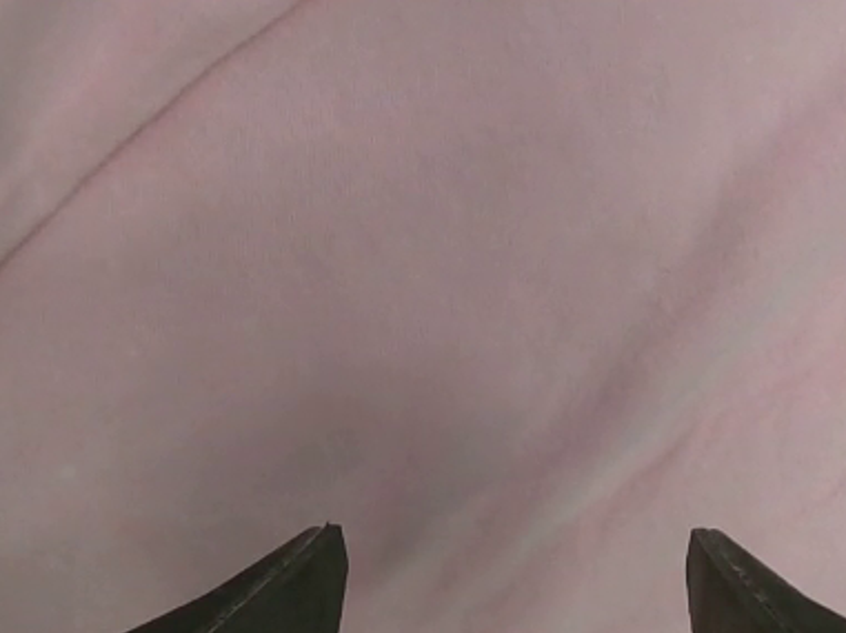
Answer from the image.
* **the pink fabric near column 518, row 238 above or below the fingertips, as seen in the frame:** above
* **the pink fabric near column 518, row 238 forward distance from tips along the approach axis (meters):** 0.054
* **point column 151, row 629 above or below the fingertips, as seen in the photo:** below
